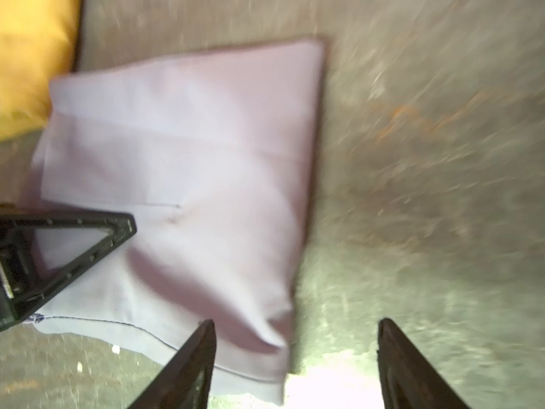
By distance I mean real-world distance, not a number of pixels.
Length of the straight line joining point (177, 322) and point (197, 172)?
9.8 centimeters
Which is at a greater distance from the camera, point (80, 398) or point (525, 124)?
point (80, 398)
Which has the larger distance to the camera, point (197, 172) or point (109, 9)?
point (109, 9)
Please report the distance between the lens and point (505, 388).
13.5 centimeters
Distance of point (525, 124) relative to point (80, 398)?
40.6 centimeters
